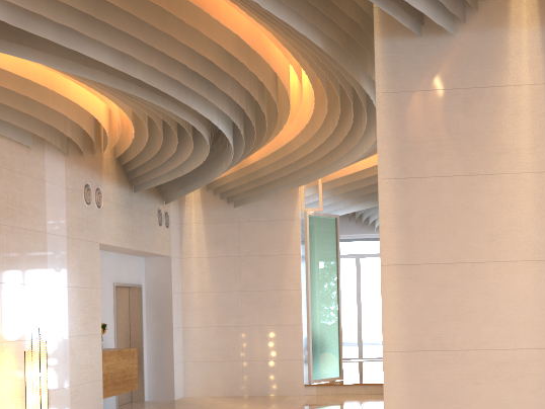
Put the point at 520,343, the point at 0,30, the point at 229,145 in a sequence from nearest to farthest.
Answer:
the point at 520,343, the point at 0,30, the point at 229,145

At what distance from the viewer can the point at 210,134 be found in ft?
34.3

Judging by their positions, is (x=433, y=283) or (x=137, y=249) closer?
(x=433, y=283)

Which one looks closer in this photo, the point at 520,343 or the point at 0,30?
the point at 520,343

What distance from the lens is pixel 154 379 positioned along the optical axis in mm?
16196

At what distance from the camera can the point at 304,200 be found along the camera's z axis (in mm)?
16848

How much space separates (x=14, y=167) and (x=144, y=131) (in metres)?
2.26

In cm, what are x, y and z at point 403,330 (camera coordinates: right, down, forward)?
(94, 90, 637)

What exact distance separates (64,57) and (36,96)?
259cm

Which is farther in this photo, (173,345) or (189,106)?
(173,345)

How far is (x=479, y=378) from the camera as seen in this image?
20.5 ft

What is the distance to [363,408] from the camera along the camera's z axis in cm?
1378

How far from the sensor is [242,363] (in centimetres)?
1653

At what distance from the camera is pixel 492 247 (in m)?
6.32

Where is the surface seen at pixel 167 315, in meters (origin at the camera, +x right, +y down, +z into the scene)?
(-1.90, 2.01, 16.28)

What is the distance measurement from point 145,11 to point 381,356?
17.7m

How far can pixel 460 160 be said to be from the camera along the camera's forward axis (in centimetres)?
644

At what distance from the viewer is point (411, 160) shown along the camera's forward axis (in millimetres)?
6501

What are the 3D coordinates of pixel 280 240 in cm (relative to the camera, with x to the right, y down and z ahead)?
(14, 67, 1666)

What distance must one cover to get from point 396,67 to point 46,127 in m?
5.65

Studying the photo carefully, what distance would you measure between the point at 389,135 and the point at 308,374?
10.4 meters

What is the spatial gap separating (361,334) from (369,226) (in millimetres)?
3267

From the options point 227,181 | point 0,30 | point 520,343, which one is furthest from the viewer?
point 227,181
